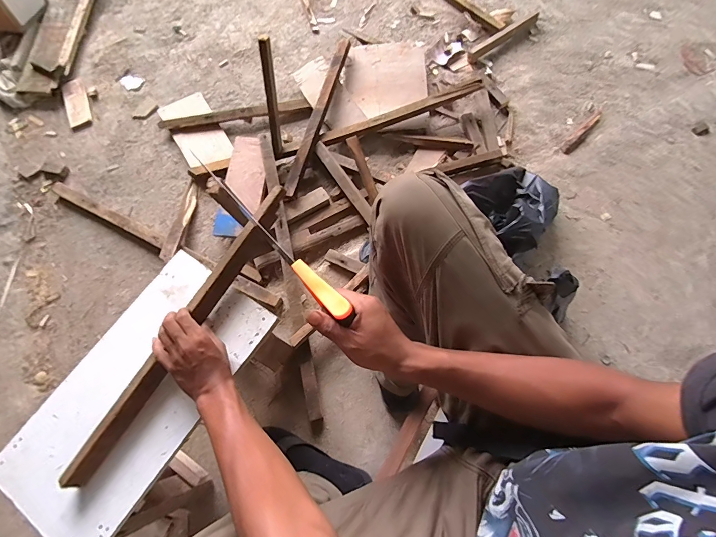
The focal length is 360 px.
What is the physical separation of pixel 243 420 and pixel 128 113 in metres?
1.042

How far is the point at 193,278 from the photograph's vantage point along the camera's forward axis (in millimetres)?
614

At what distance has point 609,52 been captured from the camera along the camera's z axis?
105.6 centimetres

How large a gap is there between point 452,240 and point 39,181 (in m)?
1.171

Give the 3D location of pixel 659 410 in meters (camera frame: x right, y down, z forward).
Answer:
(0.278, 0.130, 0.329)

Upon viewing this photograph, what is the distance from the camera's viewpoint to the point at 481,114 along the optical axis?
3.297ft

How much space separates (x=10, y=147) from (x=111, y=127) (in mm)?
277

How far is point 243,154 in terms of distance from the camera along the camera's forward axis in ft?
3.084

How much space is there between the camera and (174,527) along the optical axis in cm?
72.2

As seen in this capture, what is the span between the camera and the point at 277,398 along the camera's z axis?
0.790 m

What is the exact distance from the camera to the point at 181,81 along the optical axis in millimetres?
1094

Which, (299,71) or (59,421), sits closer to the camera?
(59,421)

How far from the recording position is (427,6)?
3.755 ft

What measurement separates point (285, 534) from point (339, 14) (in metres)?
1.350

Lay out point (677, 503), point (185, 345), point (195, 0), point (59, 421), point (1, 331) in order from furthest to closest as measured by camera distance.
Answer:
point (195, 0)
point (1, 331)
point (59, 421)
point (185, 345)
point (677, 503)

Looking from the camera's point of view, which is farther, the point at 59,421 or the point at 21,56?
the point at 21,56

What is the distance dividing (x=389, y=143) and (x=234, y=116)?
454 millimetres

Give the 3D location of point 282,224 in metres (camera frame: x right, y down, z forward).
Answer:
(-0.184, -0.107, 0.866)

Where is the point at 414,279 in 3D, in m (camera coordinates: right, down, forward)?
(0.072, 0.014, 0.455)

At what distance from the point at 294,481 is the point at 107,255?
2.719 ft

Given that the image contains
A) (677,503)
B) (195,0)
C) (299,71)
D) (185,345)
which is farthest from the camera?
(195,0)

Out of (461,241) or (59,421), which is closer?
(461,241)

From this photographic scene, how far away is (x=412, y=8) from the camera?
114.6 centimetres
